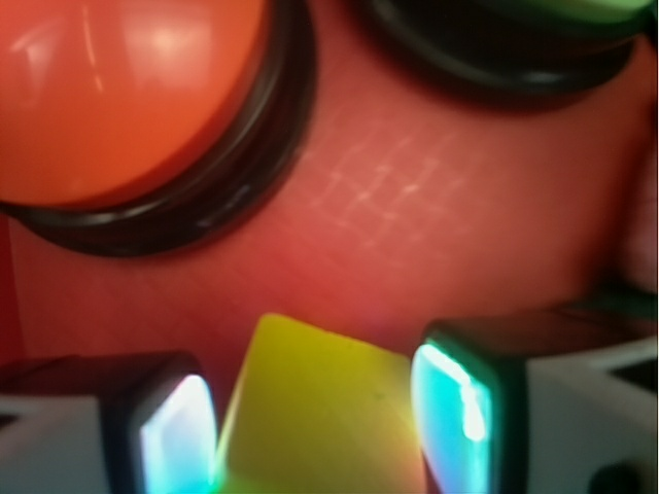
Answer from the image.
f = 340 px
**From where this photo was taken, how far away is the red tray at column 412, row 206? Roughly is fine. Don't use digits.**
Three inches

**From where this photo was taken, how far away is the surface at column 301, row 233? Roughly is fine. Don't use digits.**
Three inches

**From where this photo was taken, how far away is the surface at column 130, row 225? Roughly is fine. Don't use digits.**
Three inches

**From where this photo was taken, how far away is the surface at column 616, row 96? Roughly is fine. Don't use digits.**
Three inches

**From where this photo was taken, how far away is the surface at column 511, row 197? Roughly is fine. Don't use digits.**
Three inches

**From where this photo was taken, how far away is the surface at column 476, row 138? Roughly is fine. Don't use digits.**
Three inches

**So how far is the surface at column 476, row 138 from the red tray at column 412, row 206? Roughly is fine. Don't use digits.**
One inch

